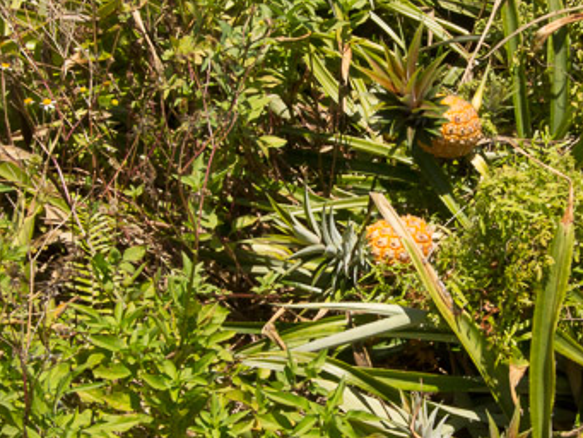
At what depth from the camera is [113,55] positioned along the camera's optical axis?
271 centimetres

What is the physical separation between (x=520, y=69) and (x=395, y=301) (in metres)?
0.87

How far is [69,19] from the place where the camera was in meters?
2.57

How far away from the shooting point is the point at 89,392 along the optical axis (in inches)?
73.2

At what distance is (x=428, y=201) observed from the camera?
96.3 inches

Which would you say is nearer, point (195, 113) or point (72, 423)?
point (72, 423)

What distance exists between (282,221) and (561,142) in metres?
0.83

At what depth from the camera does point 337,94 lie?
262 centimetres

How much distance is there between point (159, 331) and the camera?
73.4 inches

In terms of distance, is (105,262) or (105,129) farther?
(105,129)

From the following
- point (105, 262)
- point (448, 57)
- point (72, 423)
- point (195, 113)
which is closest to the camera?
point (72, 423)

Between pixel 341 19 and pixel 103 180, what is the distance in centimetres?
86

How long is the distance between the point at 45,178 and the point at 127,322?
28.6 inches

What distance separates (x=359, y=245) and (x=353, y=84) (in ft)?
2.22

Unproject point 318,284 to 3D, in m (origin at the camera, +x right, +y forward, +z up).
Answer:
(0.08, 2.31, -0.19)

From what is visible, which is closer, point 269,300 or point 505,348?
point 505,348

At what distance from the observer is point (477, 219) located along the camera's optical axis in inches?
79.7

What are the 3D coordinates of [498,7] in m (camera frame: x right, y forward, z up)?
(0.68, 2.60, 0.69)

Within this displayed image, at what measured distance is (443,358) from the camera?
230 centimetres

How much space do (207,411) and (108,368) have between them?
0.74 feet

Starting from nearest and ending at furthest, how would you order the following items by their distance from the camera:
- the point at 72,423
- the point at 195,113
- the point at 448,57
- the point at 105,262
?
1. the point at 72,423
2. the point at 105,262
3. the point at 195,113
4. the point at 448,57

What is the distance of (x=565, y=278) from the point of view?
1.78 m

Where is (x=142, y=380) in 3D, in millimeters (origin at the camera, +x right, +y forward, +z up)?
(-317, 1826, -351)
